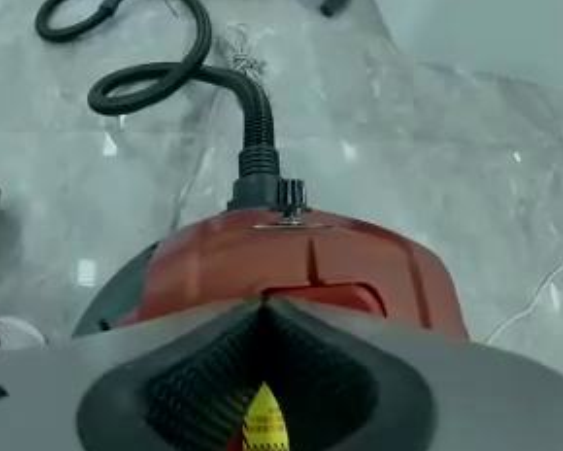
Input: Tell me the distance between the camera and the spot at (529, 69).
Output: Approximately 79.2 centimetres.
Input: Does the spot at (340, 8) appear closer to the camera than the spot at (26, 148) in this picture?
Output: nope
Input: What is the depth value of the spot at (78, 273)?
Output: That's 51.7 centimetres.
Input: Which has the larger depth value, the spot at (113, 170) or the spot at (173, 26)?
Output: The spot at (173, 26) is further away.
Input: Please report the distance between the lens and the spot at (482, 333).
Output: About 59.9 centimetres.
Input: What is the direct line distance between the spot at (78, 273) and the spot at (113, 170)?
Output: They're about 22.7 centimetres apart.
